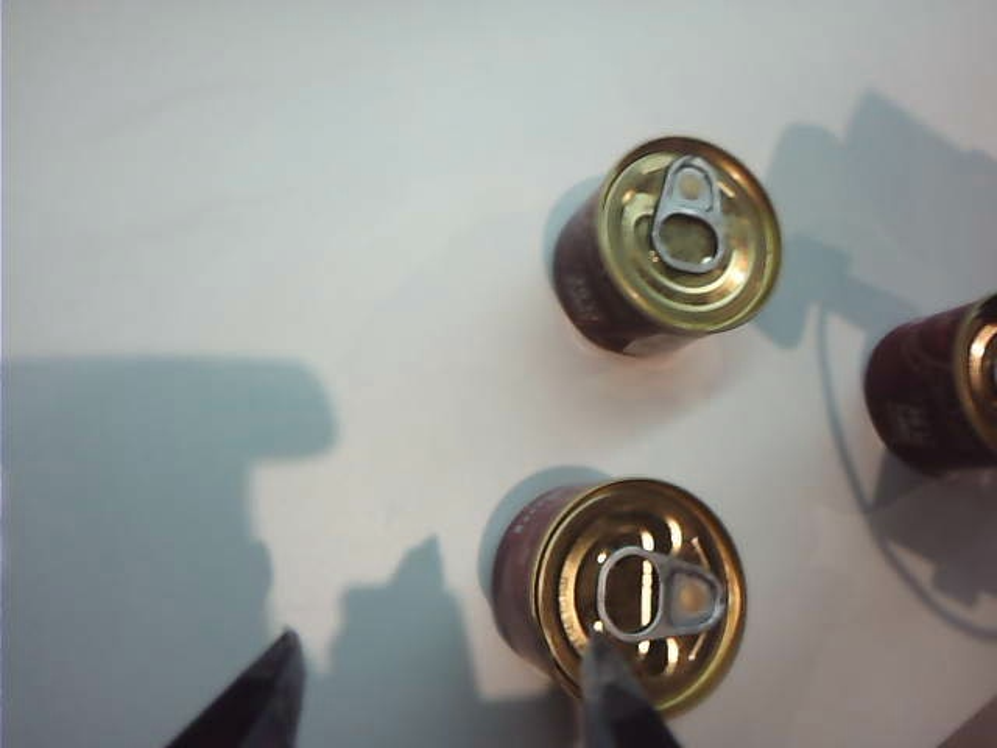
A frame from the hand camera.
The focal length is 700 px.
Input: Does the lid at (690, 248) appear on the right-hand side relative to the gripper?
Output: Yep.
Input: End effector frame, image vertical: up or down toward the lid at (690, 248)?
Output: up
Input: Report the distance the lid at (690, 248) lies ahead of the fingertips along the gripper's heading. (in centimeters) Number only.
Output: 11.6
